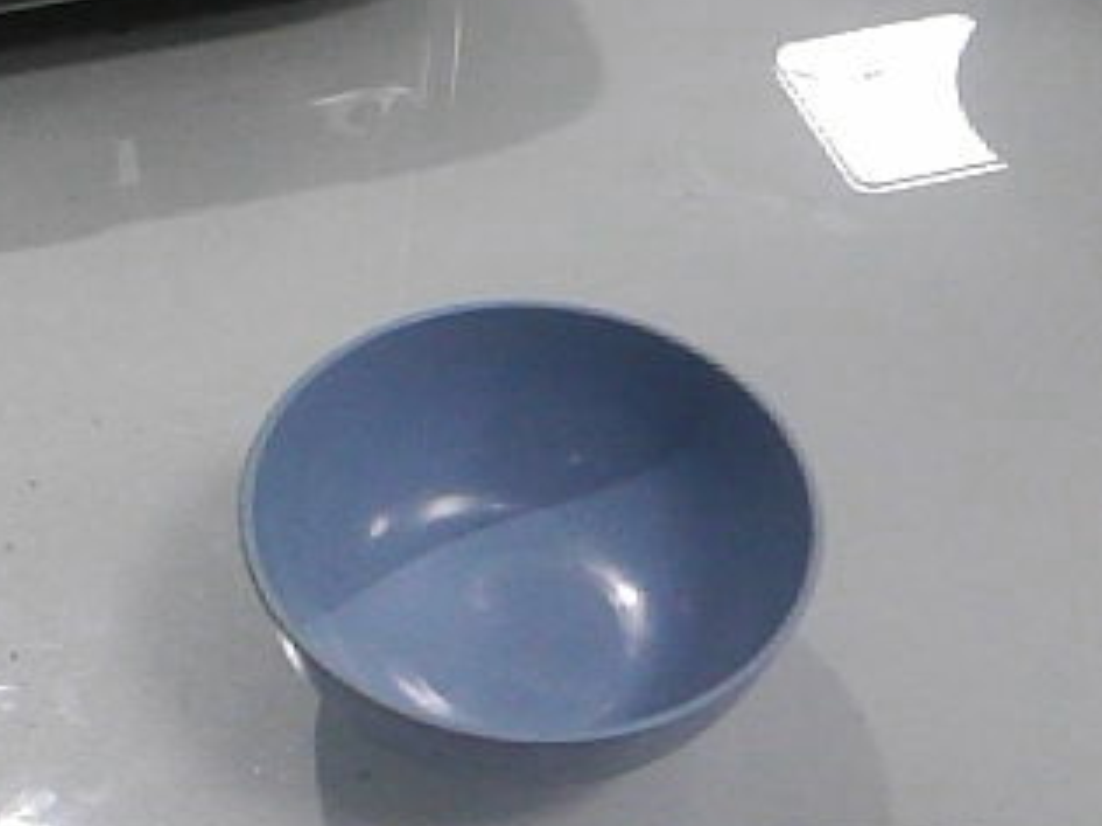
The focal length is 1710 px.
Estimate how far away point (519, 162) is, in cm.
55.9
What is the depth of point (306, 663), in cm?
38.1
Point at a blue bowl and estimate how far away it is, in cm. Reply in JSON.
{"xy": [533, 530], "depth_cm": 45.6}
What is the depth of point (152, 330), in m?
0.51
